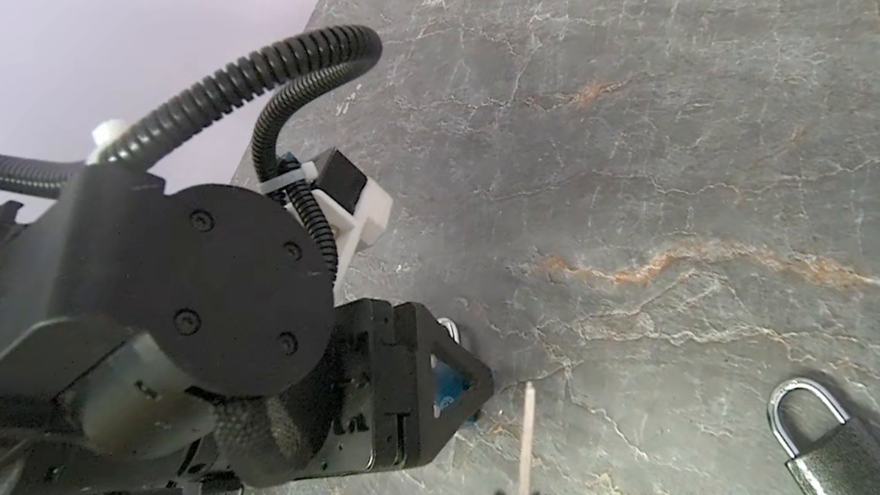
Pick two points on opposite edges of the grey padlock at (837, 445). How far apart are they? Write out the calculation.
Physical size: about 3.0 cm
Endpoints: (793, 476), (866, 427)
Size in the image = sqrt((866 - 793)^2 + (476 - 427)^2) = 88 px
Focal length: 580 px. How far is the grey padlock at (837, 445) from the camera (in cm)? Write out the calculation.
Depth = focal length * physical size / size in the image = 580 * 3.0 / 88 = 19.8 cm
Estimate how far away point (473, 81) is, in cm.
42.6
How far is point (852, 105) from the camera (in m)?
0.26
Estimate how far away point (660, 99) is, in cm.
31.8
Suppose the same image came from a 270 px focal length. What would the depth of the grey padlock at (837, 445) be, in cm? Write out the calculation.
Depth = focal length * physical size / size in the image = 270 * 3.0 / 88 = 9.2 cm
